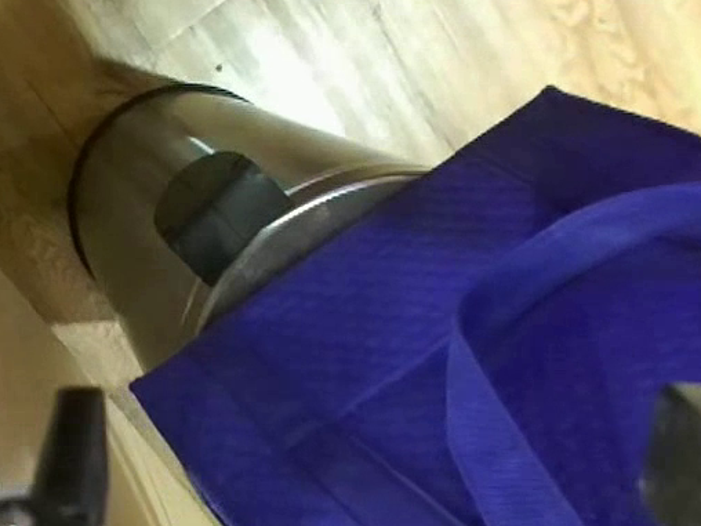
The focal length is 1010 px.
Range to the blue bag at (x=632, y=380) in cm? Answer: 44.2
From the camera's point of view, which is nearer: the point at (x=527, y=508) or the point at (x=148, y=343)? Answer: point at (x=527, y=508)
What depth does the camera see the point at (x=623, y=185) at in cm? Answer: 57.0
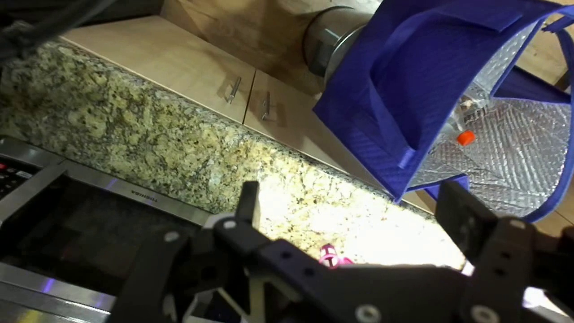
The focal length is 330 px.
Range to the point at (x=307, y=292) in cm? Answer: 7.8
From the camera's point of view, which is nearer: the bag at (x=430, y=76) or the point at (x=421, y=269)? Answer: point at (x=421, y=269)
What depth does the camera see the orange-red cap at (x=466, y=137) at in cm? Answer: 64.3
